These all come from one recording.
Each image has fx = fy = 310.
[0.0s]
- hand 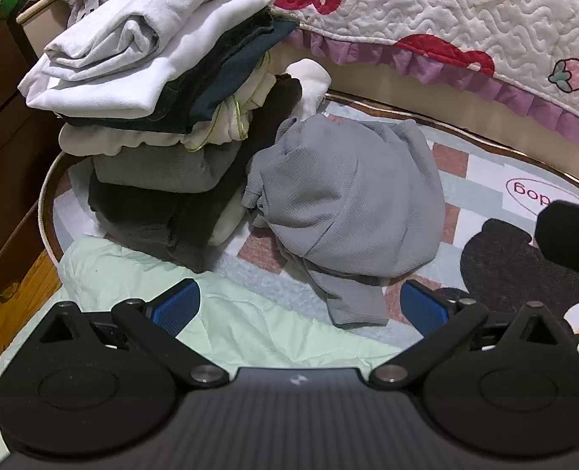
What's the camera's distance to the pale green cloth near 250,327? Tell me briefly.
Depth: 363 mm.
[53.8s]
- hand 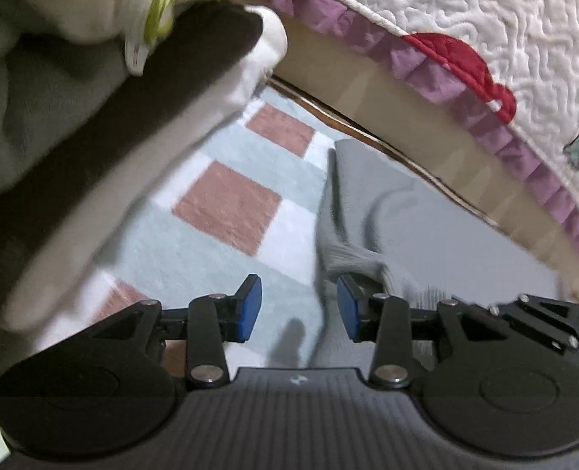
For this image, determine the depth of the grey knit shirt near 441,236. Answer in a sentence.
It's about 332 mm away.
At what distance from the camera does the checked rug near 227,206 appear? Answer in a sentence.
The checked rug near 227,206 sits about 240 mm away.
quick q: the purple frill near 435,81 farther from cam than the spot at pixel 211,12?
yes
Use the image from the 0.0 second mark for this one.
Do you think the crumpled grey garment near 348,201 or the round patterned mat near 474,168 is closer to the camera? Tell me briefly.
The crumpled grey garment, by the look of it.
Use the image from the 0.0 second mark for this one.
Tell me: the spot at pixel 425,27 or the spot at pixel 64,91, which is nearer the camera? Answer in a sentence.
The spot at pixel 64,91 is closer.
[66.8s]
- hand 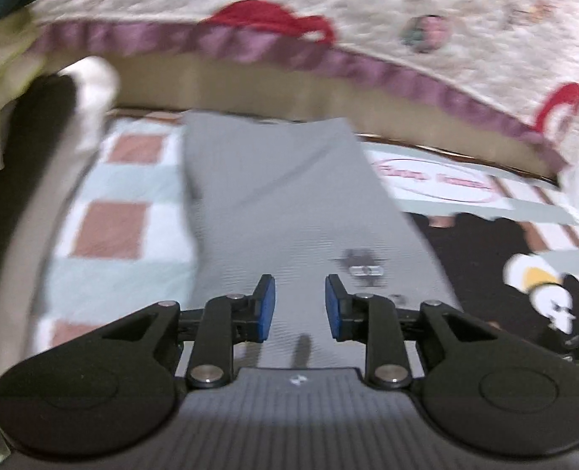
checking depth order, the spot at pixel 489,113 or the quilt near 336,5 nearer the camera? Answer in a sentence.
That's the quilt near 336,5.
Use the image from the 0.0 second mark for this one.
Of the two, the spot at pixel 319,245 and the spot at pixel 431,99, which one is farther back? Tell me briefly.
Probably the spot at pixel 431,99.
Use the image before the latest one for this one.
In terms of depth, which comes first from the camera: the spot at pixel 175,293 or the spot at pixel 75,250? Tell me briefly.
The spot at pixel 75,250, by the look of it.
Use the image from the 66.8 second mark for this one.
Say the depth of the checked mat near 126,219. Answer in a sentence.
I'd estimate 279 mm.
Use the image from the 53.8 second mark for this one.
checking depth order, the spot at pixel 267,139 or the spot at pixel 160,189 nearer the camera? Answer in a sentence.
The spot at pixel 160,189 is nearer.
